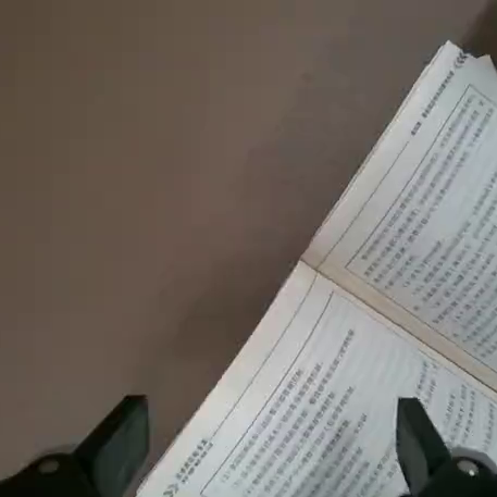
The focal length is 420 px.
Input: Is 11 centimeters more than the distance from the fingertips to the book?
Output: no
